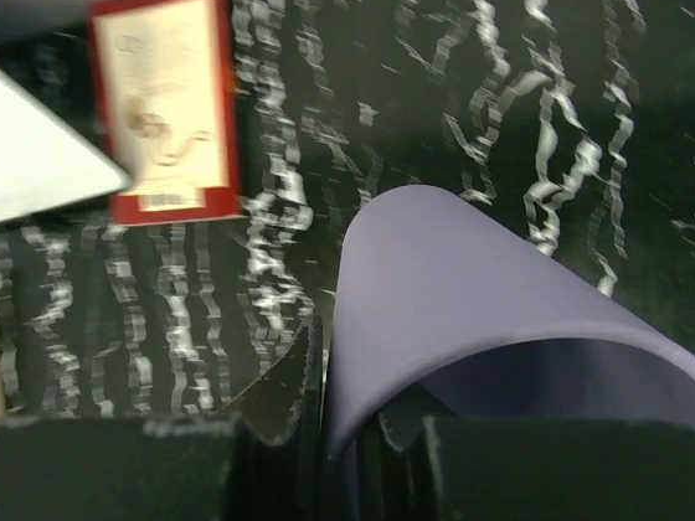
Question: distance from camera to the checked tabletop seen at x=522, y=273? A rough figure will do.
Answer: The camera can't see the checked tabletop from here.

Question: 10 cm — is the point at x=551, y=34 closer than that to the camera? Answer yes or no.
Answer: no

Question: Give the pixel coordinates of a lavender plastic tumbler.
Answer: x=490, y=304

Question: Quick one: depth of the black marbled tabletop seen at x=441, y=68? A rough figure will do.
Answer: Looks like 35 cm.

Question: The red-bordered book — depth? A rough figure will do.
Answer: Close to 42 cm.

